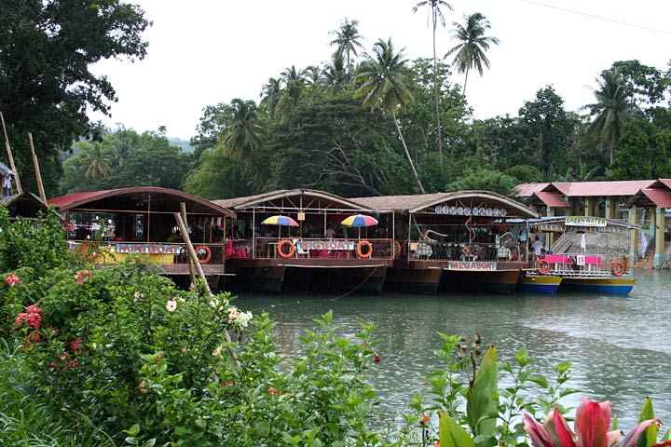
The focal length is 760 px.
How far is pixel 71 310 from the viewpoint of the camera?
17.1 feet

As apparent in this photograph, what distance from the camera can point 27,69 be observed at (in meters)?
20.4

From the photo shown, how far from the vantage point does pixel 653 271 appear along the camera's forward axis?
1500 inches

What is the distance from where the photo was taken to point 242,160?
150 ft

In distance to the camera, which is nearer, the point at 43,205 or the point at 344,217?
the point at 43,205

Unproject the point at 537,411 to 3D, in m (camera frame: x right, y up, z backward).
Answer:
(1.93, -1.79, -7.21)

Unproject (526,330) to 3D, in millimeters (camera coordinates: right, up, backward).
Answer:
(4214, -2359, -16703)

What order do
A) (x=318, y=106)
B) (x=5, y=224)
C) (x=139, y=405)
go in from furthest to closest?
(x=318, y=106), (x=5, y=224), (x=139, y=405)

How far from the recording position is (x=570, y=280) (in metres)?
26.1

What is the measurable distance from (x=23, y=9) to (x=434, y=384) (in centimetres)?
2035

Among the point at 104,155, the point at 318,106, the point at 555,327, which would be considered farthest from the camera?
the point at 104,155

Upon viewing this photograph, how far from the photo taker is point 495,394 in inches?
124

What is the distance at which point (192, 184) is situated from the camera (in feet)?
165

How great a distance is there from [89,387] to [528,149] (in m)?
45.9

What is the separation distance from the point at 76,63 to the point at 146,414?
63.3ft

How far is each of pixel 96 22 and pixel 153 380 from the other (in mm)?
19854

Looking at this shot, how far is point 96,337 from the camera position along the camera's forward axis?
4.51m

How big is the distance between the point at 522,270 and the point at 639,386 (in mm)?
14301

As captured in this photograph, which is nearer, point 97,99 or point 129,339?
point 129,339

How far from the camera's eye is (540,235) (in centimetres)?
4131

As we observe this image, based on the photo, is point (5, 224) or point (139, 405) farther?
point (5, 224)

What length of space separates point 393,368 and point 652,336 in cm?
726

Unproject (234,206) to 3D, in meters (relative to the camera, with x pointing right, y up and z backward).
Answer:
(-3.05, 0.52, -22.80)
